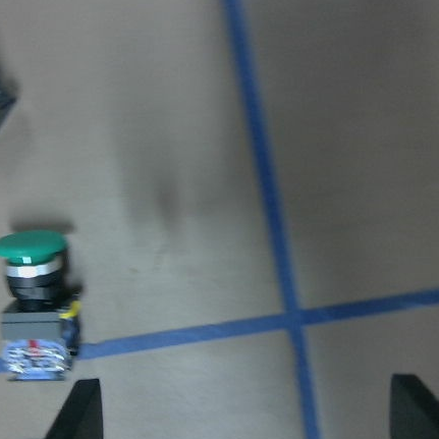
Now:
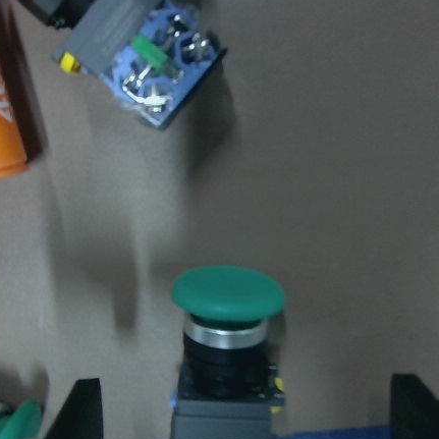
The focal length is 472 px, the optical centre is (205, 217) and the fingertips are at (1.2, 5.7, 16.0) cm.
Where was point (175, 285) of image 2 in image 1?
out of view
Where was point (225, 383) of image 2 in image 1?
[32, 301]
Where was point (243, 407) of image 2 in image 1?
[45, 315]
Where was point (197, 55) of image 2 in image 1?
out of view
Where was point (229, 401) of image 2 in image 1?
[36, 312]
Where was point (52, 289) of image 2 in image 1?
out of view
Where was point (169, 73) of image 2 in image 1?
out of view
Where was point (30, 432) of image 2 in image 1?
out of view
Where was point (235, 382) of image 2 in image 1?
[37, 299]
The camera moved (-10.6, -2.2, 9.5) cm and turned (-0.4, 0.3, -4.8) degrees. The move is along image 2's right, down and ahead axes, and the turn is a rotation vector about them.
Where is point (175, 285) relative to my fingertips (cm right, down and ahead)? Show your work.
In image 1: out of view, so can't triangulate
Estimated depth ≈ 16.5 cm
Right of the camera = (x - centre x) × depth / focal length = (175 - 205) × 16.5 / 472 = -1.0 cm
Down from the camera = (y - centre y) × depth / focal length = (285 - 217) × 16.5 / 472 = 2.4 cm
From the fingertips = (right, down, depth) - fingertips = (-1.0, 2.4, 16.5) - (1.2, 5.7, 16.0) = (-2.2, -3.3, 0.5) cm
Between the fingers? no
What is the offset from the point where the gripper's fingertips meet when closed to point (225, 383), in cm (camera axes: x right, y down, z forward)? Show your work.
In image 1: (32, 301)
Lens distortion: small
Without the rotation = (32, 301) rotated by (0.4, -0.3, 4.8) degrees = (23, 283)
Parallax in x = 23 - 225 = -202 px
Pixels from centre = 23 - 205 = -182 px
Depth = (focal length × move right - pixels from centre × move ahead) / parallax = (472 × (-10.6) - (-182) × 9.5) / (-202) = (-5003.2 - (-1729)) / (-202) = -3274.2 / (-202) = 16.2 cm
Right of the camera = (x - centre x) × depth / focal length = (225 - 205) × 16.2 / 472 = 0.7 cm
Down from the camera = (y - centre y) × depth / focal length = (383 - 217) × 16.2 / 472 = 5.7 cm
From the fingertips = (right, down, depth) - fingertips = (0.7, 5.7, 16.2) - (1.2, 5.7, 16.0) = (-0.5, 0.0, 0.2) cm
Between the fingers? yes
